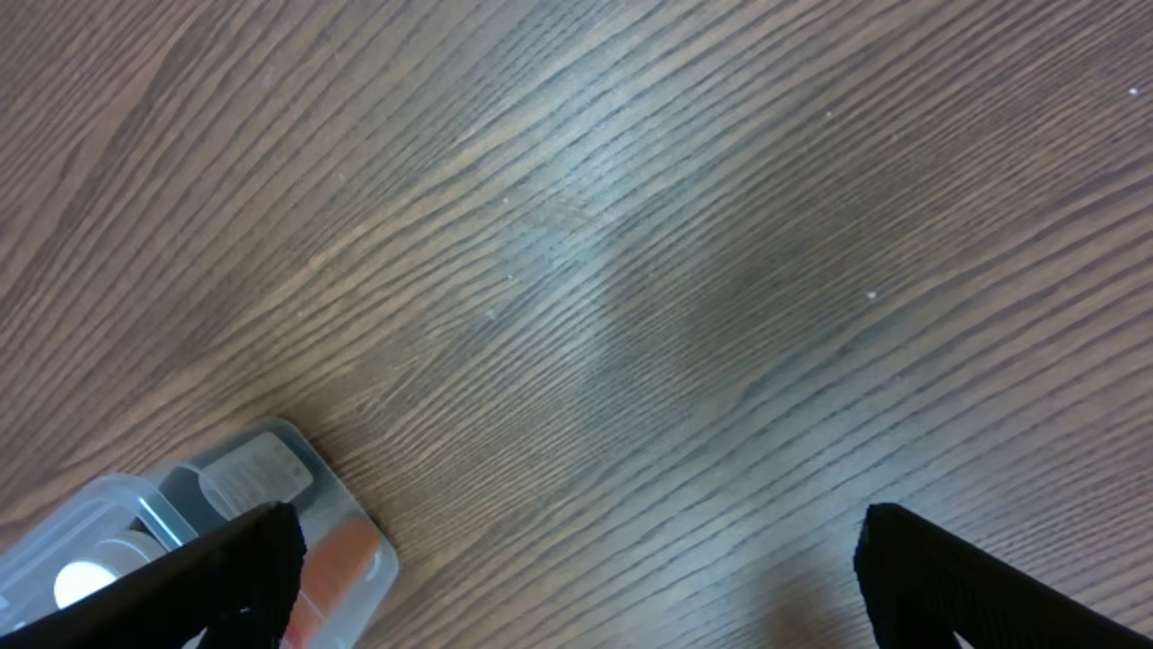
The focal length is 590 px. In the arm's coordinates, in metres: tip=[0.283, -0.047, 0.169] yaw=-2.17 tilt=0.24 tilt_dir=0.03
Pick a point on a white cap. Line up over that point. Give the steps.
White cap: at (130, 550)
Going straight down, the gripper lands at: (630, 308)
Offset right in the image ≈ -0.180 m
Offset up in the image ≈ -0.078 m
Image right, in the arm's axes = (cos(yaw), sin(yaw)) = (cos(-2.17), sin(-2.17)) = (-0.564, -0.826)
Image up, in the arm's axes = (-sin(yaw), cos(yaw)) = (0.826, -0.564)
Move = offset right * image right + offset up * image up = -0.180 * (-0.564, -0.826) + (-0.078) * (0.826, -0.564) = (0.037, 0.193) m
New position = tip + move = (0.283, -0.047) + (0.037, 0.193) = (0.320, 0.146) m
Length of the move = sqrt(0.037^2 + 0.193^2) = 0.197 m
Lined up to begin with (within 0.02 m)? 0.197 >= 0.02, so no
